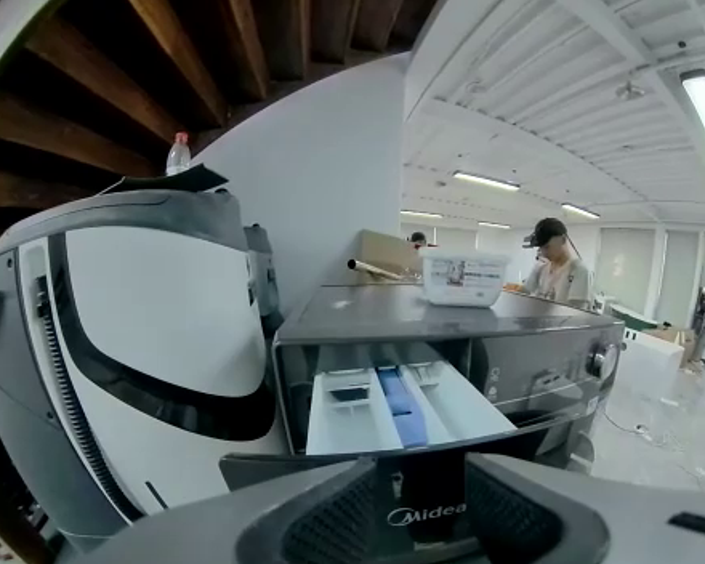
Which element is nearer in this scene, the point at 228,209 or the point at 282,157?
the point at 228,209

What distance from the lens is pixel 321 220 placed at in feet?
5.319

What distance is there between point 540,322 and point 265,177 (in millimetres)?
1660

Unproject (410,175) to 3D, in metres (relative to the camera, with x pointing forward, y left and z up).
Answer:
(4.215, -0.965, 1.942)

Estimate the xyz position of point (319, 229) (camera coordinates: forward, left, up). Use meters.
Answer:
(1.624, 0.215, 0.337)

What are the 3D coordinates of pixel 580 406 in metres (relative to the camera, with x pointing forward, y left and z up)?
(0.251, -0.377, -0.198)

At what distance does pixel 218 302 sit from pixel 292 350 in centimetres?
26.3

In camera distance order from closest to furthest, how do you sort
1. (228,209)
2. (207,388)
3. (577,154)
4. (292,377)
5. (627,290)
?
1. (292,377)
2. (207,388)
3. (228,209)
4. (577,154)
5. (627,290)

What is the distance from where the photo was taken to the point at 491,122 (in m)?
2.256

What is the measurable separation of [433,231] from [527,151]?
2565 millimetres

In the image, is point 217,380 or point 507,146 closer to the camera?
point 217,380

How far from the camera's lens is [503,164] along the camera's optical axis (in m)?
3.129

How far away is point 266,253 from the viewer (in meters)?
1.246

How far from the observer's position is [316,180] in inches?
62.71

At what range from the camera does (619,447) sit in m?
0.770

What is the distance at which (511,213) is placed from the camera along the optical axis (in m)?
4.434

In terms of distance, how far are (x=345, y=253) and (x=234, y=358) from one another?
4.214ft

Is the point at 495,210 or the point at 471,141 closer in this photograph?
the point at 471,141

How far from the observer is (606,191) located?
2.676 meters

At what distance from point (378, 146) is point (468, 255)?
5.078 feet

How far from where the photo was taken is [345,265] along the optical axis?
167.5 cm

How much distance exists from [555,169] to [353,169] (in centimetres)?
326.4

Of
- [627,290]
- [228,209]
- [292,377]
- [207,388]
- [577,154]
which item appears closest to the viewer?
[292,377]
